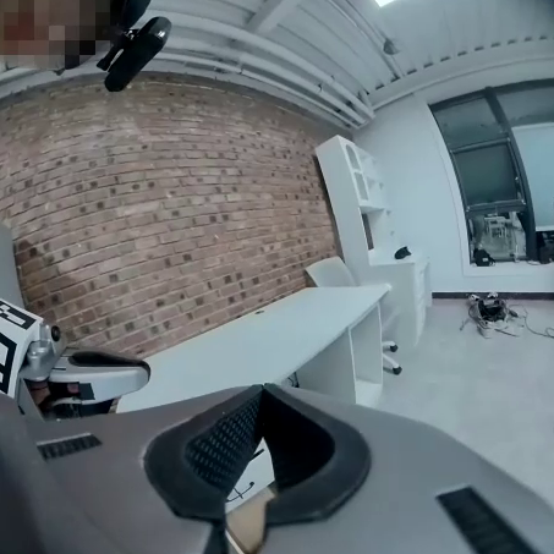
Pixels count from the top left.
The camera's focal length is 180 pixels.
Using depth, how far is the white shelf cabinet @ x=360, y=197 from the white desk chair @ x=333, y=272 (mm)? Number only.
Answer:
697
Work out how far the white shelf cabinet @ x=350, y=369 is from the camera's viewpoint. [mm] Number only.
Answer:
799
